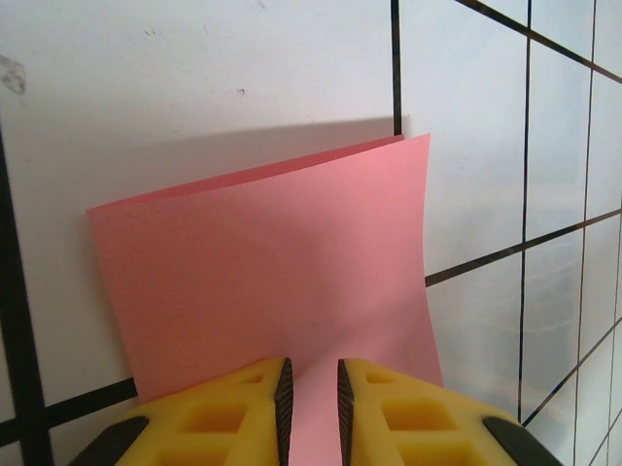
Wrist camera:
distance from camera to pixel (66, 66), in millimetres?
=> 63 mm.
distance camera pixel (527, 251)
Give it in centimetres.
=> 19.2 cm.
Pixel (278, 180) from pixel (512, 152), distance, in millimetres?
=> 133 mm.
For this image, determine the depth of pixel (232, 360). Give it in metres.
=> 0.085 m.
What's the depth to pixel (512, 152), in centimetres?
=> 17.3 cm.
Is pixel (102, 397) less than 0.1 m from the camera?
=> Yes.
